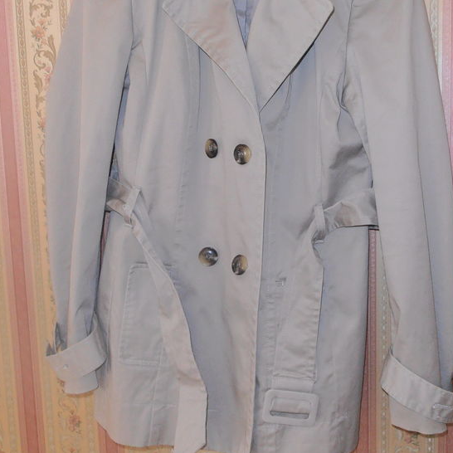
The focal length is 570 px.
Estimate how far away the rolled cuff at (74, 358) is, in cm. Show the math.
Edge pixels: (55, 375), (102, 335)
Actual size ≈ 9.2 cm
Size in the image = sqrt((102 - 55)^2 + (375 - 335)^2) = 62 px
Distance = focal length * actual size / size in the image = 570 * 9.2 / 62 = 84.6 cm
